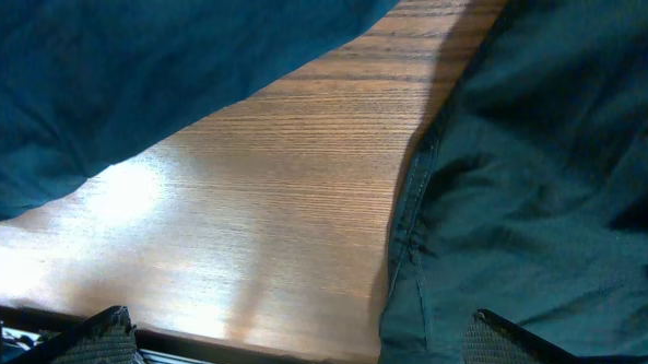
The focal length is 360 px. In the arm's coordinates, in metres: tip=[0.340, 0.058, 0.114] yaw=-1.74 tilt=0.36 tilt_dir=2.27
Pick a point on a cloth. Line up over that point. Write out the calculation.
Cloth: pixel (521, 239)
Where the gripper would land: (356, 115)
Offset right in the image ≈ 0.100 m
Offset up in the image ≈ -0.058 m
Image right, in the arm's axes = (cos(yaw), sin(yaw)) = (cos(-1.74), sin(-1.74)) = (-0.168, -0.986)
Image up, in the arm's axes = (-sin(yaw), cos(yaw)) = (0.986, -0.168)
Move = offset right × image right + offset up × image up = 0.100 × (-0.168, -0.986) + (-0.058) × (0.986, -0.168) = (-0.074, -0.089) m
Target = tip + move = (0.340, 0.058) + (-0.074, -0.089) = (0.266, -0.031) m
Distance to move = √((-0.074)² + (-0.089)²) = 0.116 m
Lined up before the move (within 0.02 m)? 0.116 ≥ 0.02, so no
